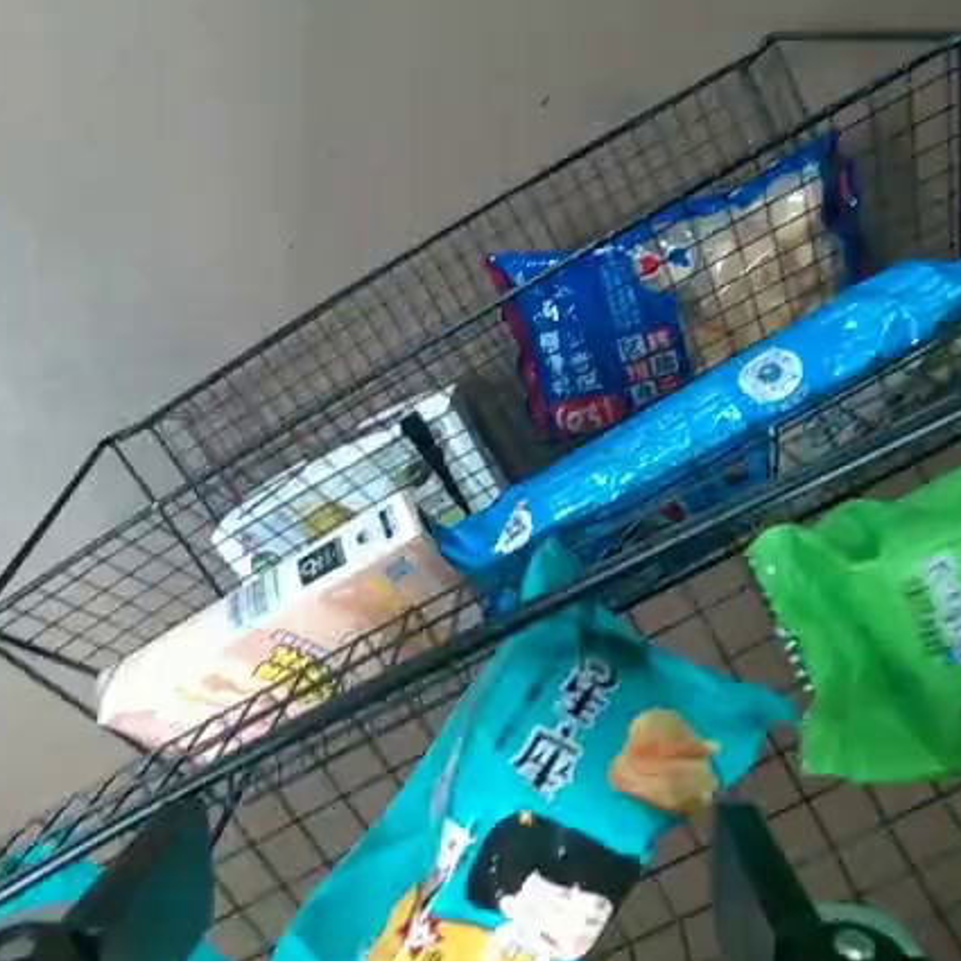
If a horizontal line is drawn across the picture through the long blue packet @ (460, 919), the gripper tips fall above it.
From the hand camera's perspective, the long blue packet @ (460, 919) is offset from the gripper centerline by 1.7 cm down.
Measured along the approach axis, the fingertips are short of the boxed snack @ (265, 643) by 18.7 cm.
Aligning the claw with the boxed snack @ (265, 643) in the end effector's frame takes 9.1 cm to the left and 2.1 cm down.
